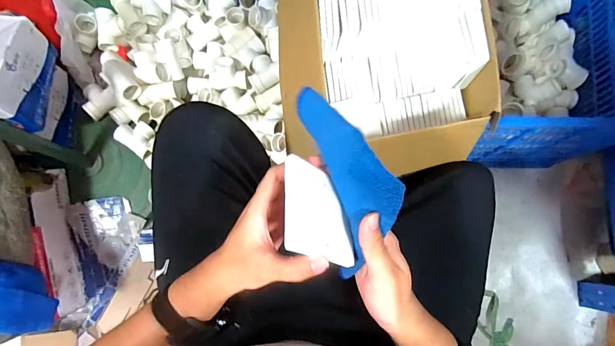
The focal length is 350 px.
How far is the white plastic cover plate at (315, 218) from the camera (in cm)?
31.2
